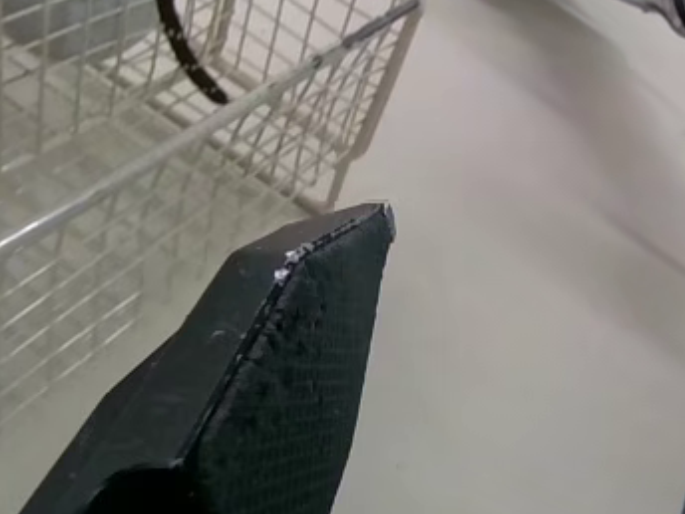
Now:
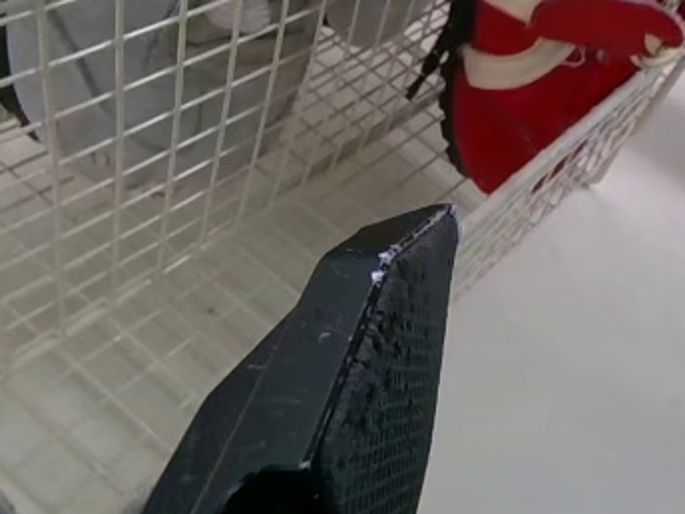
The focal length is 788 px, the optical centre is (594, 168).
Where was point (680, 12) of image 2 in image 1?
moved
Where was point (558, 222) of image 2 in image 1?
hidden
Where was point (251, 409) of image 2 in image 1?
on the gripper
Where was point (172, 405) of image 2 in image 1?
out of view
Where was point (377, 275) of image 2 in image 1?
on the gripper
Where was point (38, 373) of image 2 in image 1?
out of view
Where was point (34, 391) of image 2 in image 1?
out of view
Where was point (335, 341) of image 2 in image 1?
on the gripper
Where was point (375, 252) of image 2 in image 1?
on the gripper
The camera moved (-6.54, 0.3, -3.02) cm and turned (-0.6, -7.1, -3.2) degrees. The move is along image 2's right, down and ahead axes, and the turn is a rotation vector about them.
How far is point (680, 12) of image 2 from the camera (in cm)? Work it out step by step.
Match in image 1: it moved, so can't triangulate
Estimated depth: about 18.0 cm
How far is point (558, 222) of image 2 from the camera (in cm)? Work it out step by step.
Match in image 1: hidden, so can't triangulate
Estimated depth: about 32.6 cm
